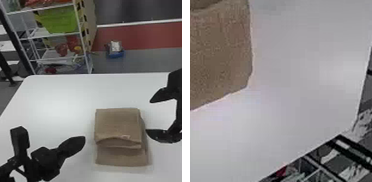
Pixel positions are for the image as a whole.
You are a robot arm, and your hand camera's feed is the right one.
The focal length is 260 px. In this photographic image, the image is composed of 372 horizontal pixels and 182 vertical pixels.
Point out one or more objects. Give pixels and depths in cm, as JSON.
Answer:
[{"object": "towel", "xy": [190, 53], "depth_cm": 31.6}]

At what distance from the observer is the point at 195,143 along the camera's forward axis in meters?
0.438

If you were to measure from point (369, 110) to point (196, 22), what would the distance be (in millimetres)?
2988

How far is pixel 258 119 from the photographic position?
531 mm

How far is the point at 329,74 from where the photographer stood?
654 mm

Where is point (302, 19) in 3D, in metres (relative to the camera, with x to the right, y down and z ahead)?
(0.040, -0.139, 0.511)

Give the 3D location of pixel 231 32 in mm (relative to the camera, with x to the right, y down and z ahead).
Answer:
(-67, -78, 341)

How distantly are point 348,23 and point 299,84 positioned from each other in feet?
0.628

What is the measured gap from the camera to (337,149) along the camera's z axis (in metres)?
2.440

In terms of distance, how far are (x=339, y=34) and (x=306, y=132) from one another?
252 millimetres

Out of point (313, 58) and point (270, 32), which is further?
point (313, 58)

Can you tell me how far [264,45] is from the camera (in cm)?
46.6

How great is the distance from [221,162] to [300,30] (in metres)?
0.300

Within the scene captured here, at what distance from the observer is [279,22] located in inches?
18.47

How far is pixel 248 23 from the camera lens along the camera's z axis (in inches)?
14.00

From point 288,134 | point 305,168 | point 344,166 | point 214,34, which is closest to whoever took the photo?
point 214,34

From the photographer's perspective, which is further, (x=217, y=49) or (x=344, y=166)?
(x=344, y=166)

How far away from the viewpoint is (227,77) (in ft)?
1.183
